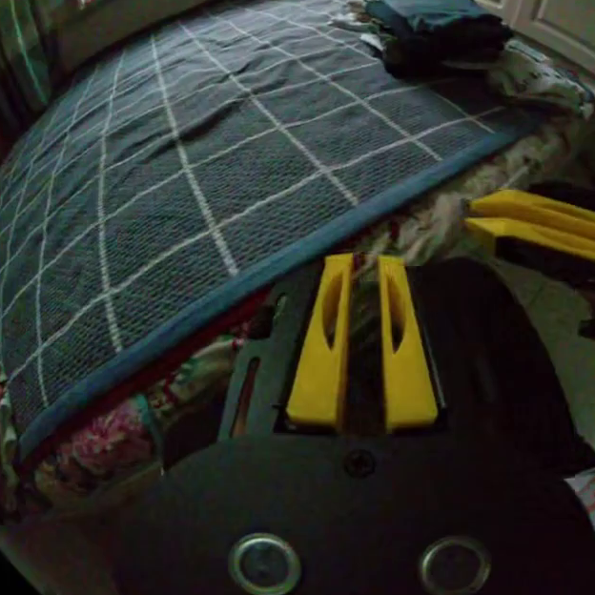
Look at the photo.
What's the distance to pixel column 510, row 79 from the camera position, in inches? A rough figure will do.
Around 19 inches.
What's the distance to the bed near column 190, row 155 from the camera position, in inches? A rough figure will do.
Around 22 inches.
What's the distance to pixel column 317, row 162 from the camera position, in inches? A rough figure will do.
Around 20 inches.
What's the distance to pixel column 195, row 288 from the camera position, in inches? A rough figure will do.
Around 17 inches.
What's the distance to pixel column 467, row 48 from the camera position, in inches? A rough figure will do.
Around 19 inches.
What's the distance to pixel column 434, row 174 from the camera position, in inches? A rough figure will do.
Around 18 inches.
